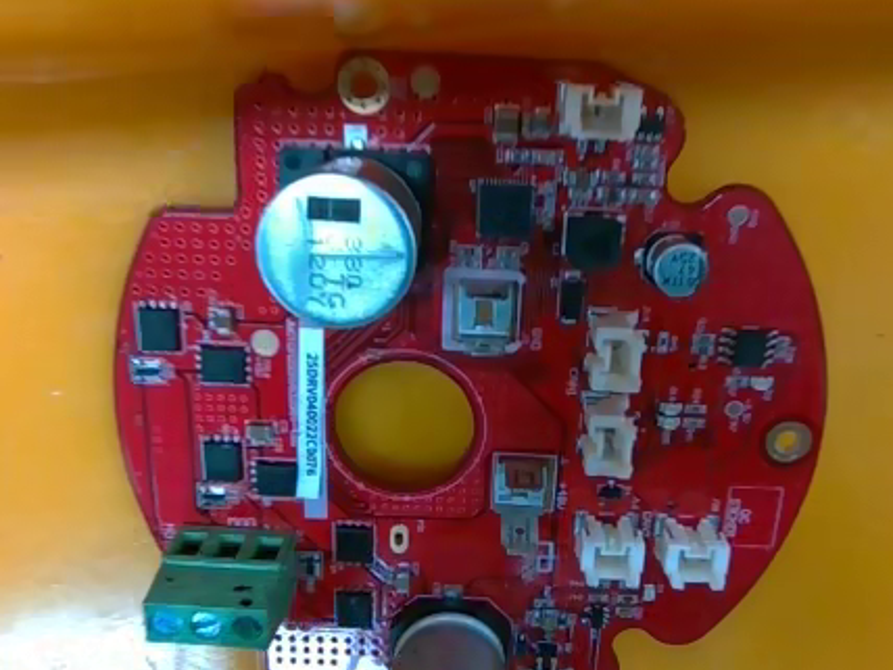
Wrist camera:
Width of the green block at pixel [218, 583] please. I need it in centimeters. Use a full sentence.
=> The green block at pixel [218, 583] has a width of 1.8 centimeters.
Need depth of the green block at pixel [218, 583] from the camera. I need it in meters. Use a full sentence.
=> The camera is separated from the green block at pixel [218, 583] by 0.103 meters.
